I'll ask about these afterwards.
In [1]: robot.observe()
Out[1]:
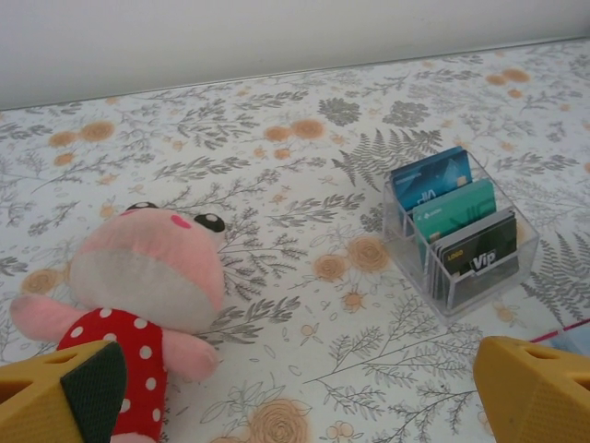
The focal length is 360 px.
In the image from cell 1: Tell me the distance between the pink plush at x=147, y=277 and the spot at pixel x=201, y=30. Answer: approximately 0.417 meters
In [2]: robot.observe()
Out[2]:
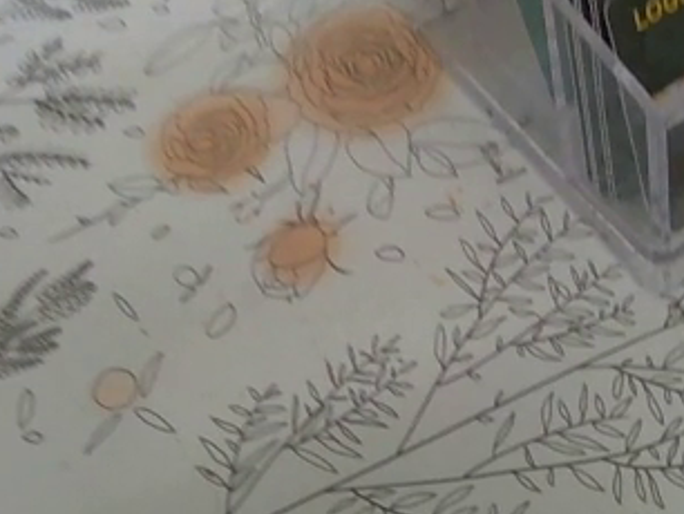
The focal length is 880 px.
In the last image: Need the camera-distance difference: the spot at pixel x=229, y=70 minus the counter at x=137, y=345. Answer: approximately 0.032 meters
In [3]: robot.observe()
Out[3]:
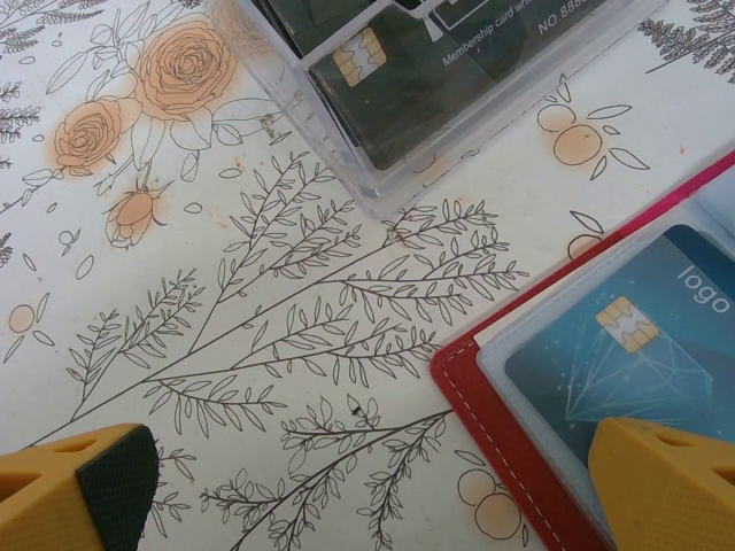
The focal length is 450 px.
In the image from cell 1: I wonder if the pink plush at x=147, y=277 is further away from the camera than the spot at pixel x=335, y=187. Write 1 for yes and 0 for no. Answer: 0
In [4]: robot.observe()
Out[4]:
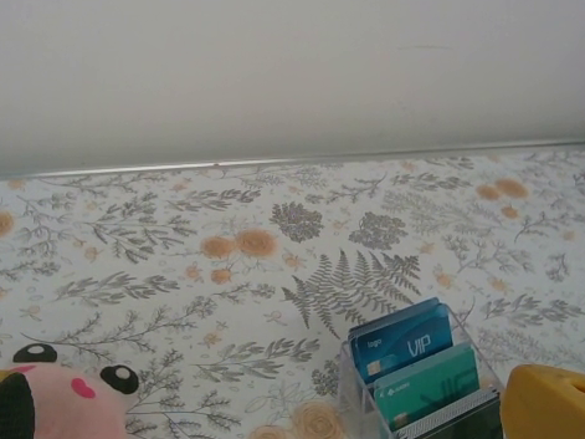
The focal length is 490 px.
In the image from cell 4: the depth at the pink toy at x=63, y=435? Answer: approximately 0.259 meters
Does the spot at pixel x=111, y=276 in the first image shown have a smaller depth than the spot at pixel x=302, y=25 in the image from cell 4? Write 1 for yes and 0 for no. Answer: 1
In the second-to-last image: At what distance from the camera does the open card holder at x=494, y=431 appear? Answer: approximately 0.106 meters
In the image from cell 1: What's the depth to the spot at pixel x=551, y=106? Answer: approximately 0.512 meters
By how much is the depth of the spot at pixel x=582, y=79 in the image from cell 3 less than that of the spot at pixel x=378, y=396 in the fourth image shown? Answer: 0.210 meters
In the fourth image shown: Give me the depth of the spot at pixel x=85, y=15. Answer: approximately 0.478 meters
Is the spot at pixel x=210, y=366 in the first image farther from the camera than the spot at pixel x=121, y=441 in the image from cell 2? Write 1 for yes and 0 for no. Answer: 1
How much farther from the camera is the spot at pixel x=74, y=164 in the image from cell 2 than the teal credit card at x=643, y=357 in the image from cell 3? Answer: 0.120 meters
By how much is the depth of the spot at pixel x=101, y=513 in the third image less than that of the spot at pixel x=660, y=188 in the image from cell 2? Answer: 0.092 meters
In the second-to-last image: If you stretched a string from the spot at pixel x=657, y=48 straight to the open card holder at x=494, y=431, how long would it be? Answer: approximately 0.112 meters
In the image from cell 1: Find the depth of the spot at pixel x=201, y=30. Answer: approximately 0.518 meters
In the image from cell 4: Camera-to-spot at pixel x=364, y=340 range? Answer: approximately 0.353 meters
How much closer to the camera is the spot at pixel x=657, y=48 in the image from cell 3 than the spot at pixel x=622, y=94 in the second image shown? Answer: 0.035 meters
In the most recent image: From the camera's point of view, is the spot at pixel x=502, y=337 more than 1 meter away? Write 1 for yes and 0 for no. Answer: 0
